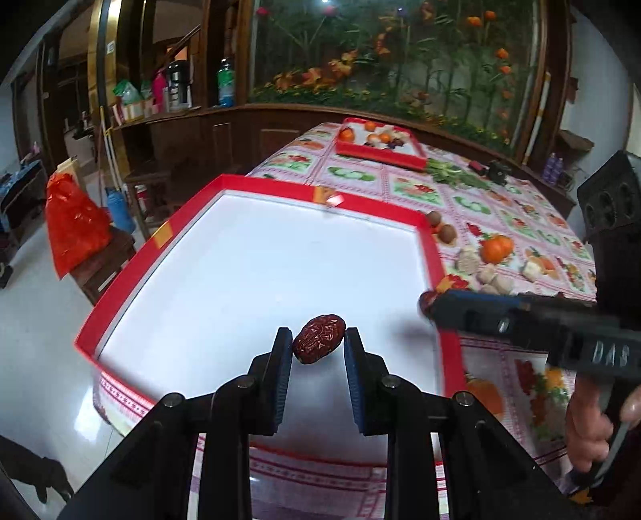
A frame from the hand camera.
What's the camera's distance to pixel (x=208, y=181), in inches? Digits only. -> 39.8
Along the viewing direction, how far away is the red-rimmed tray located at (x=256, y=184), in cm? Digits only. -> 29.0
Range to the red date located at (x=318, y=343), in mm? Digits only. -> 114
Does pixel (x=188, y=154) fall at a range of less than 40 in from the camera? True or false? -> false
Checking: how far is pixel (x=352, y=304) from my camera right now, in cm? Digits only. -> 19.7
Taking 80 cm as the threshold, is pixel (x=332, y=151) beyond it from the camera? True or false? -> false
